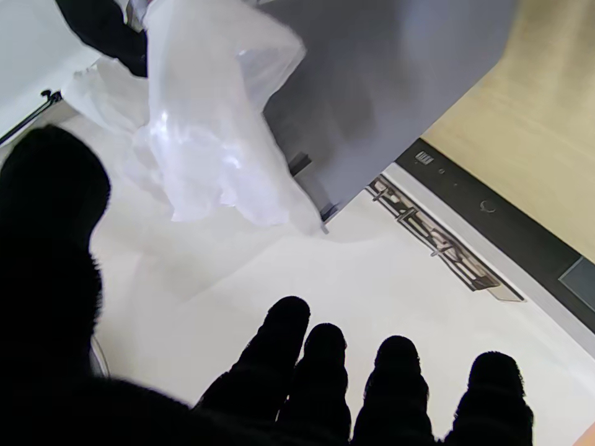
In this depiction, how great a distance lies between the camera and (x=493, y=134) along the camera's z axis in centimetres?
44.1

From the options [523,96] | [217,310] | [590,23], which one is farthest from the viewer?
[217,310]

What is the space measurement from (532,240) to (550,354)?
6.59 inches

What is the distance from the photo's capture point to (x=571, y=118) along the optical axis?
0.33 m

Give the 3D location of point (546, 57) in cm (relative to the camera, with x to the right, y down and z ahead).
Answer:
(21.7, -14.5, 30.8)

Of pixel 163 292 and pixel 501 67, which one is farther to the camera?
pixel 163 292

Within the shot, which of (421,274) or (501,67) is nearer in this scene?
(501,67)

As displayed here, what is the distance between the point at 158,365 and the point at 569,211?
579mm

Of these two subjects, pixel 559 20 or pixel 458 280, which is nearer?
pixel 559 20

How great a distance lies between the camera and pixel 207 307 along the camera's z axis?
51.6 cm

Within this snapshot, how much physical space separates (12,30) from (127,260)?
2.855ft

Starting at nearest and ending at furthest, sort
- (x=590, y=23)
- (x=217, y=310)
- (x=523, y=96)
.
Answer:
1. (x=590, y=23)
2. (x=523, y=96)
3. (x=217, y=310)

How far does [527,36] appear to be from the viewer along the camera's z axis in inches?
12.15

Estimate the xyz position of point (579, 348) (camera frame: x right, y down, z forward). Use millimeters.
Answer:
(381, 171, 477)

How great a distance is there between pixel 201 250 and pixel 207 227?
0.155ft

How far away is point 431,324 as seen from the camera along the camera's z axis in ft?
1.70

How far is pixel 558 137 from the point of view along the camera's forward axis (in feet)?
1.19

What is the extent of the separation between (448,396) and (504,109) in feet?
1.23

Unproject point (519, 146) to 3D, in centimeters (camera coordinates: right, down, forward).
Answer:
(26.2, -9.1, 41.8)

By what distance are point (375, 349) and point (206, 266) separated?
0.29 m

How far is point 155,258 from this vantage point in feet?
1.87

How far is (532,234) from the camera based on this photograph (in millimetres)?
544

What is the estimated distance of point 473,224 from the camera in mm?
578
